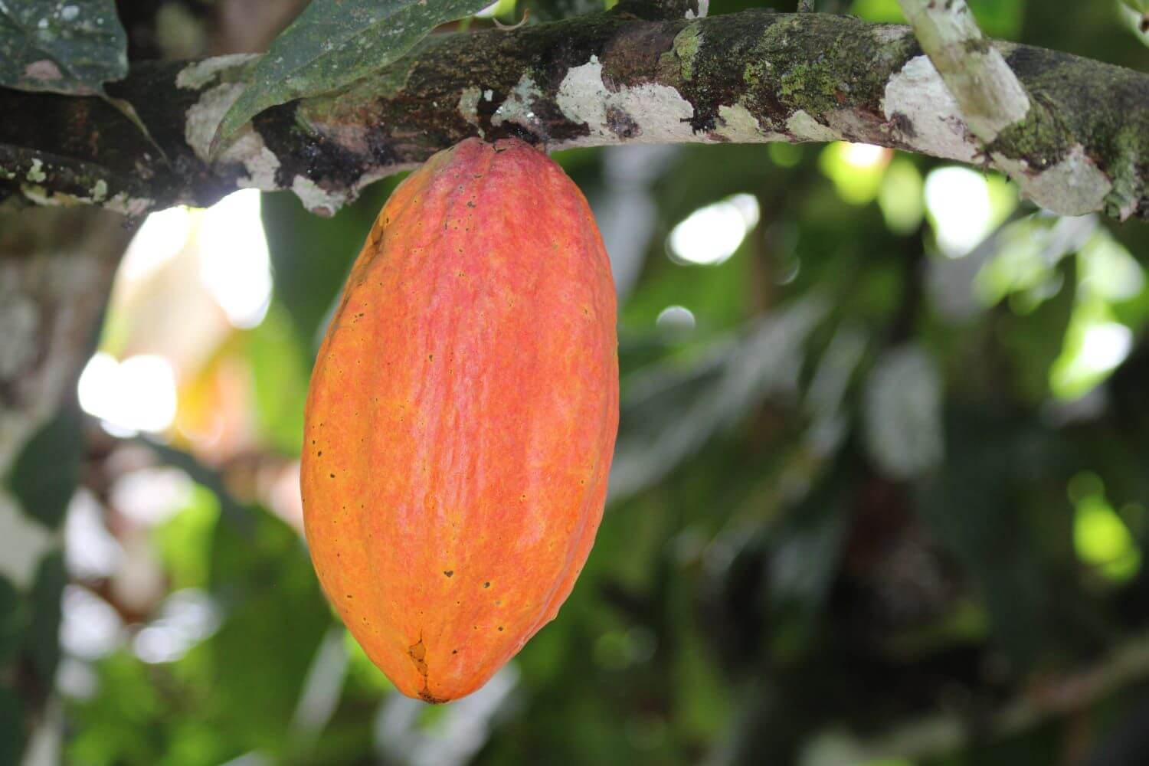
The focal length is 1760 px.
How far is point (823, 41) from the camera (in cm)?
53.2
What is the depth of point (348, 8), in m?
0.55
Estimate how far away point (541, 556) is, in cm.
54.8
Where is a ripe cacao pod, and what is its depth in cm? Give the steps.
Location: (462, 419)
Opposite edges: (425, 699), (503, 144)
Size in pixels = sqrt((503 - 425)**2 + (699 - 144)**2) = 560 px
Physical size ~ 17.5 cm
Depth = focal length * physical size / size in pixels = 1760 * 17.5 / 560 = 55.0 cm
